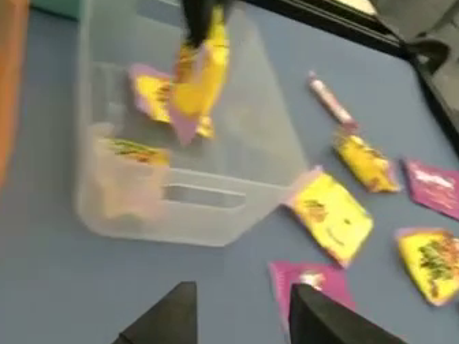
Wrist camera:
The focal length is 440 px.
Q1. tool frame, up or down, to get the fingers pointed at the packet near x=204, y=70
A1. up

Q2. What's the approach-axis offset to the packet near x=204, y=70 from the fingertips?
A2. about 18.7 cm

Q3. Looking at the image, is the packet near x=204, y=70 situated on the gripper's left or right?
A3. left

